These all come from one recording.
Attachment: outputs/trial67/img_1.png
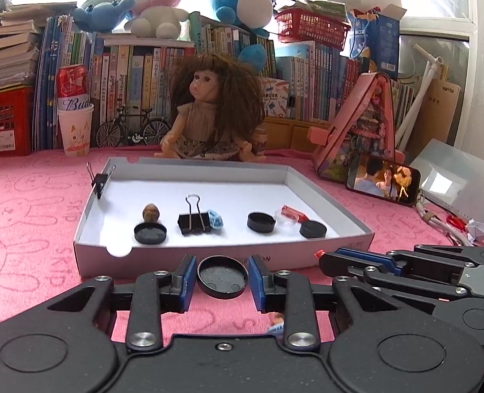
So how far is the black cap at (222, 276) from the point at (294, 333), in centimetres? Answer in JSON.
{"result_cm": 9.3}

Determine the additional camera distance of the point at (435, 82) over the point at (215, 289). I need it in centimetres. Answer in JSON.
{"result_cm": 50.9}

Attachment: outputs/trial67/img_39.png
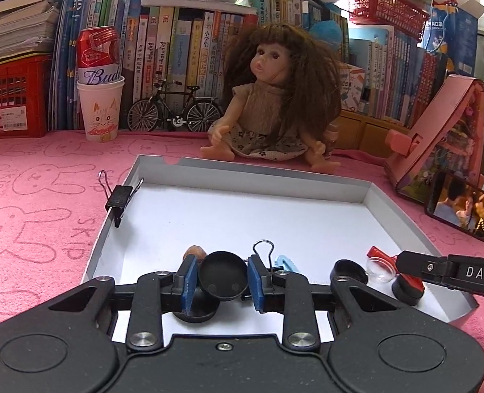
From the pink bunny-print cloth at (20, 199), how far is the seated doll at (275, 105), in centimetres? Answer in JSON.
{"result_cm": 36.6}

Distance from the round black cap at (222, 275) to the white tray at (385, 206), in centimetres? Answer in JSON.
{"result_cm": 24.7}

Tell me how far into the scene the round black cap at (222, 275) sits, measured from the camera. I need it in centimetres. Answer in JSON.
{"result_cm": 15.8}

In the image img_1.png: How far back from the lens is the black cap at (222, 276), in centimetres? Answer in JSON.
{"result_cm": 15.2}

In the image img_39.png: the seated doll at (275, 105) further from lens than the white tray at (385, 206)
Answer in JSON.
{"result": true}

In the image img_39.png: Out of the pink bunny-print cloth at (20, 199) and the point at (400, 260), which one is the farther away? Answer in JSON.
{"result": "pink bunny-print cloth at (20, 199)"}

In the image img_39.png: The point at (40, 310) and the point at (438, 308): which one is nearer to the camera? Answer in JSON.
{"result": "point at (40, 310)"}

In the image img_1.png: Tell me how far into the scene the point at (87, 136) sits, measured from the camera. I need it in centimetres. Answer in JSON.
{"result_cm": 46.2}

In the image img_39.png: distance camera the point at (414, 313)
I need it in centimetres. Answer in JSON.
{"result_cm": 6.4}

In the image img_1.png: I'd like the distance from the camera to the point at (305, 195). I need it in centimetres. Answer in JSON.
{"result_cm": 41.5}

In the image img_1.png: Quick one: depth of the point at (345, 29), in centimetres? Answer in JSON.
{"result_cm": 66.0}

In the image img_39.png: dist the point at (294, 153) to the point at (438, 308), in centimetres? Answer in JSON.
{"result_cm": 30.7}

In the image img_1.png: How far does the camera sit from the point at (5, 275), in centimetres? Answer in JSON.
{"result_cm": 16.0}

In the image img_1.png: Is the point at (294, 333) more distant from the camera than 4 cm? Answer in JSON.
{"result": true}

